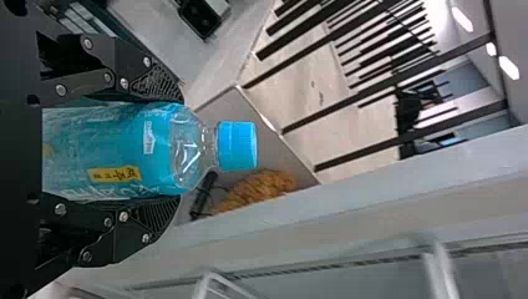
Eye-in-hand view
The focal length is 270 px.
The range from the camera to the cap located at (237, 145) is 173 mm.
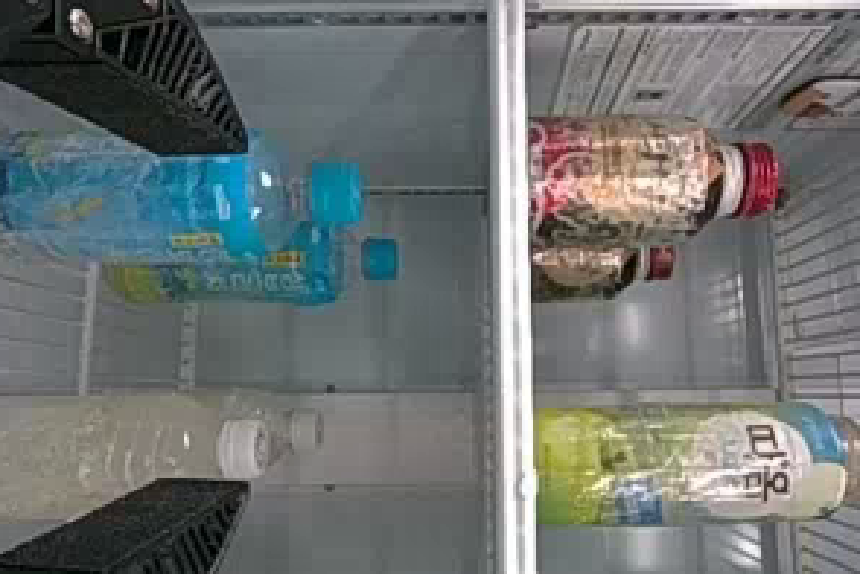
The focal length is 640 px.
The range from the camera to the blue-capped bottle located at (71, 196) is 288 mm.
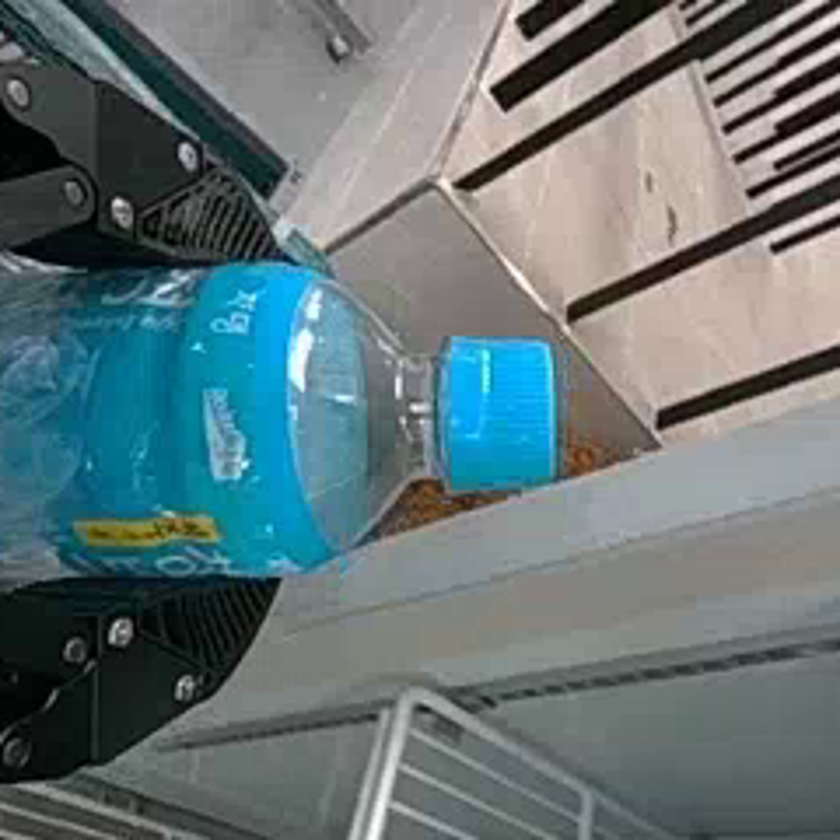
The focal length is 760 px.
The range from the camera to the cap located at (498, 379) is 162 mm.
